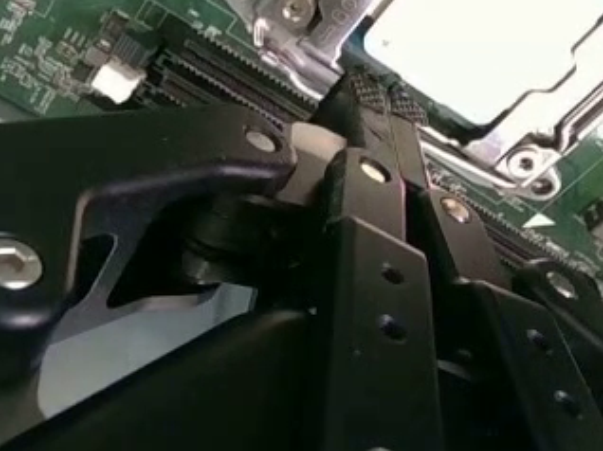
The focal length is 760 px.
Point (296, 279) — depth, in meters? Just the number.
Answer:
0.104
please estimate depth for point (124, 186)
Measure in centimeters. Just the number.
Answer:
8.9
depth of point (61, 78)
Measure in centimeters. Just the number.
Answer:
18.7
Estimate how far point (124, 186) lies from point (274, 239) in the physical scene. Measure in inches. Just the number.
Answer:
1.1
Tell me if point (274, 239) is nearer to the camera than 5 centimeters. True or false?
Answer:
false
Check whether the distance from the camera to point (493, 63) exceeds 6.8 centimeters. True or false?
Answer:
true
